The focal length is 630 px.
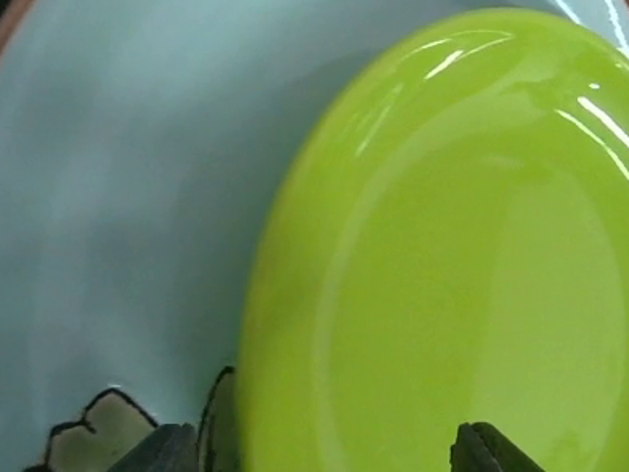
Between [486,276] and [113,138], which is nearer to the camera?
[113,138]

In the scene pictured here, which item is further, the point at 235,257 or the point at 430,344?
the point at 430,344

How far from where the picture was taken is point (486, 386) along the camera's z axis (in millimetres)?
152

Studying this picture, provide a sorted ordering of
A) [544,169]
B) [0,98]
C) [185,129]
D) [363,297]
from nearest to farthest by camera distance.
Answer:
[0,98], [185,129], [363,297], [544,169]

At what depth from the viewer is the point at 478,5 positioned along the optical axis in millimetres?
143

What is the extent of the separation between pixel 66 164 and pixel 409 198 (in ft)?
0.239

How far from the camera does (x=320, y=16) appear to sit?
123 mm

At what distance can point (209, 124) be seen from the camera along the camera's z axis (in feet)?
0.364

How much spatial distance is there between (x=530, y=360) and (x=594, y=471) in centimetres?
4.1

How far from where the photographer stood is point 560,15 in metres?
0.155

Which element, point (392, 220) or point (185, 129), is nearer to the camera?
point (185, 129)

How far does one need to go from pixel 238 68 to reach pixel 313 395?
64mm

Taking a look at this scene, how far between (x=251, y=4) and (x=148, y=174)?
36mm

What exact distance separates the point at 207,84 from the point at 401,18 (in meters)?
0.048

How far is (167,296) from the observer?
11.0 centimetres

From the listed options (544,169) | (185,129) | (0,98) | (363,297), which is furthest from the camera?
(544,169)

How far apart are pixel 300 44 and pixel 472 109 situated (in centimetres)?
4.5

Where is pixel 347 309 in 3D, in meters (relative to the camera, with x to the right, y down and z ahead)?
(0.007, 0.015, 0.131)

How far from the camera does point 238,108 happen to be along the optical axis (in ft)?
0.374

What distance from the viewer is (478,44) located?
0.427ft

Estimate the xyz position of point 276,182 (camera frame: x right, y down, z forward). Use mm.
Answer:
(-7, -10, 120)

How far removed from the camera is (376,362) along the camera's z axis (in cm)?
13.5

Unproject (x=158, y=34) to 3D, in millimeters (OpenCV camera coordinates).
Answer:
(-26, -33, 102)
